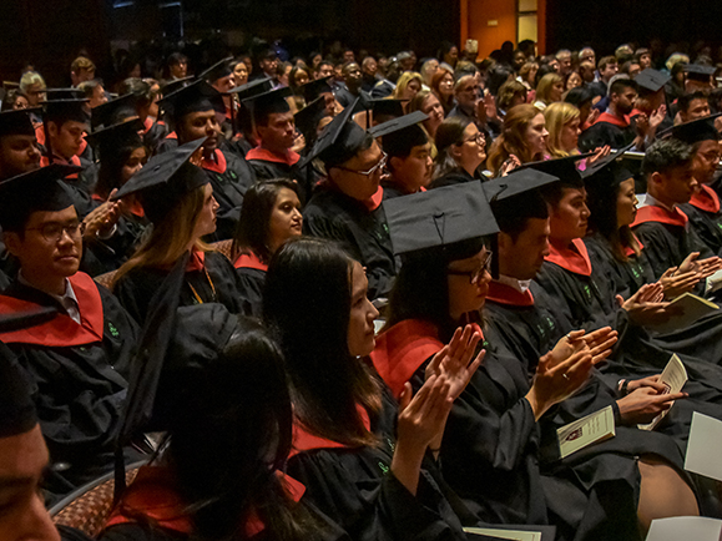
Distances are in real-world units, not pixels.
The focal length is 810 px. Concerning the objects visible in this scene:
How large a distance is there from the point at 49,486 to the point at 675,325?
2.81m

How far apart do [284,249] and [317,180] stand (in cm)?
420

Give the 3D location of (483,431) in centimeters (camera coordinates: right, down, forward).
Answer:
(37, 49, 245)

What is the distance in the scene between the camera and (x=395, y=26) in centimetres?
1821

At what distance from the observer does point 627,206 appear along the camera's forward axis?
4335 millimetres

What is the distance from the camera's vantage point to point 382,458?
222 cm

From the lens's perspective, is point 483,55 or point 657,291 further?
point 483,55

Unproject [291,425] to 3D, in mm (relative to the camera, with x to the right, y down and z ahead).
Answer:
(-150, 336, 1770)

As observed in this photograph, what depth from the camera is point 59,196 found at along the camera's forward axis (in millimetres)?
3168

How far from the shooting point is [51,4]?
13.8 meters

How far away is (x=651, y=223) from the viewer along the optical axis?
4790mm

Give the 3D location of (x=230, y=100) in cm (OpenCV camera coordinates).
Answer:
(-124, -162, 782)

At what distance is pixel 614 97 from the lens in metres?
8.63

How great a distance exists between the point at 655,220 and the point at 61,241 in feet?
11.0

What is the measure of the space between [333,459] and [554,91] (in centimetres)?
737

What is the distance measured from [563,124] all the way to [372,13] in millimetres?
12415

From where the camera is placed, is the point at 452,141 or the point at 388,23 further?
the point at 388,23

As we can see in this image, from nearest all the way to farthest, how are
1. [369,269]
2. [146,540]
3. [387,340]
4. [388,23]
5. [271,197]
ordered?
[146,540], [387,340], [271,197], [369,269], [388,23]

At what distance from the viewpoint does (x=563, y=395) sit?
2.63 meters

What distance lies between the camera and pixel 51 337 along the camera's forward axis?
2985 mm

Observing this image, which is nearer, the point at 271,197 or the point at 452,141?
the point at 271,197

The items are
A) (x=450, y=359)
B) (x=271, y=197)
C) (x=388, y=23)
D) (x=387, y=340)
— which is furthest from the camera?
(x=388, y=23)

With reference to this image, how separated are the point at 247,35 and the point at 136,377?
16.6 meters
